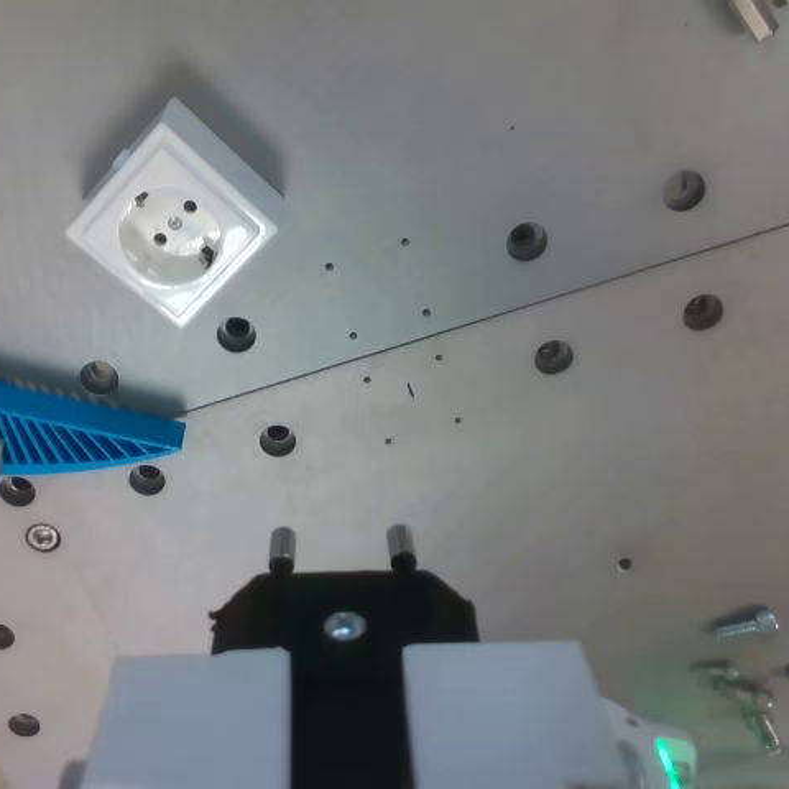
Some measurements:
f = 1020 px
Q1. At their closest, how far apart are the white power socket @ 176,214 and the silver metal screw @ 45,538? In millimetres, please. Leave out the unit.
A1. 158

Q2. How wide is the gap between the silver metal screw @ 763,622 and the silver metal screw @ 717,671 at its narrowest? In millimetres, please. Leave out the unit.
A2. 19

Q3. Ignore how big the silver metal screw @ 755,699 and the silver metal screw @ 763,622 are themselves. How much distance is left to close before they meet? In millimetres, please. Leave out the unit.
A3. 32

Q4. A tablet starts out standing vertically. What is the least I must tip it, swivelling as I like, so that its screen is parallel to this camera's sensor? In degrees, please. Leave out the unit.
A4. 62

